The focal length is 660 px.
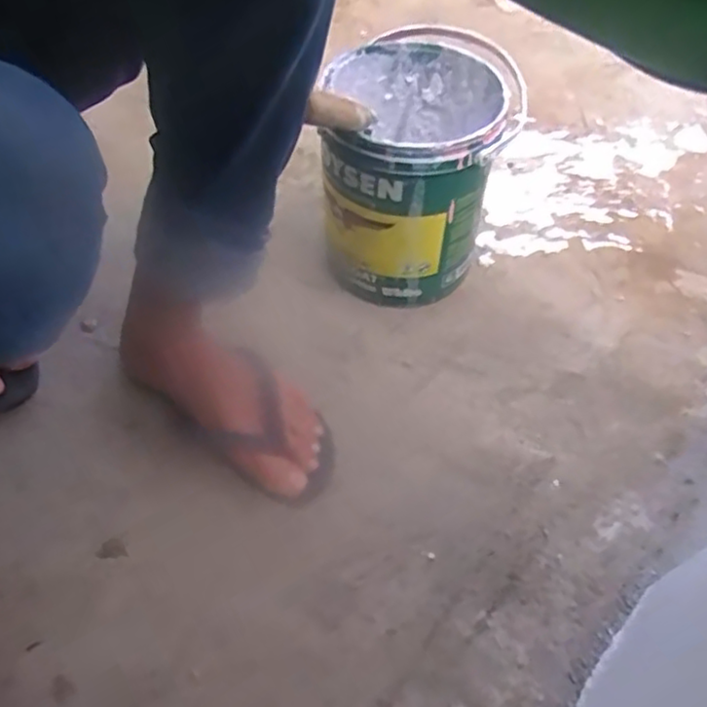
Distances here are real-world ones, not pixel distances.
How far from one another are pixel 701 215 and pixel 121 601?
75.7cm

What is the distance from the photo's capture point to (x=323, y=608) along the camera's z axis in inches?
20.71

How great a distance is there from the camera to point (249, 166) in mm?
426

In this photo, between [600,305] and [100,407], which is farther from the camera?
[600,305]

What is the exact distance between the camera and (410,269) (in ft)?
2.174

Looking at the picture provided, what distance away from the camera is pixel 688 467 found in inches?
23.52

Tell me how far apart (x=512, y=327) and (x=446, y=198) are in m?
0.169

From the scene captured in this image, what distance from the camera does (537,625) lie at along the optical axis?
0.517 metres

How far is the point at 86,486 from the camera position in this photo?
0.598m

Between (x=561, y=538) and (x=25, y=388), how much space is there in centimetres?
51.6

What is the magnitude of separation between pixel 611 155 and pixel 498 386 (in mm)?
407

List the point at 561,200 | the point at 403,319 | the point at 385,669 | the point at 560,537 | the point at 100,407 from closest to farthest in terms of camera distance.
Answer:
the point at 385,669 → the point at 560,537 → the point at 100,407 → the point at 403,319 → the point at 561,200

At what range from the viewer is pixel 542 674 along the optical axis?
19.48 inches

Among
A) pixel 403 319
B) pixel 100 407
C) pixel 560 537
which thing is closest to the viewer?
pixel 560 537

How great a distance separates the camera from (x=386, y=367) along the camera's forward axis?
67.3cm

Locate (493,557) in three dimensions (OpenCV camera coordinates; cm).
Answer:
(11.7, 17.0, 55.2)

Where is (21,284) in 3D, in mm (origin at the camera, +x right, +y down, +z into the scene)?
(-128, -27, 256)

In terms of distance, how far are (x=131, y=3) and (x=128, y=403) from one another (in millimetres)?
366

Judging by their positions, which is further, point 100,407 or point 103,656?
point 100,407

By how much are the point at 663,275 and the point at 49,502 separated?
0.674 metres

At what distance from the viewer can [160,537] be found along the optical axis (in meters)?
0.561

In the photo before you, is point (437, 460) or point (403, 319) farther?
point (403, 319)

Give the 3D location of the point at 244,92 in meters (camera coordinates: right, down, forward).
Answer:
(-0.062, -0.150, 0.380)
